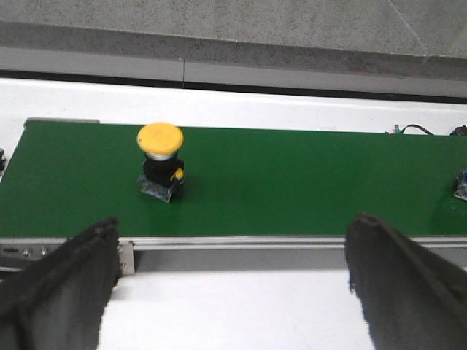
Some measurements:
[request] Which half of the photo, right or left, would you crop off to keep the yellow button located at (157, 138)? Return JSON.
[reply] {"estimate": "right"}
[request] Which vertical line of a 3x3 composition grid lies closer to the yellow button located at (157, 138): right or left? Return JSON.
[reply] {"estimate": "left"}
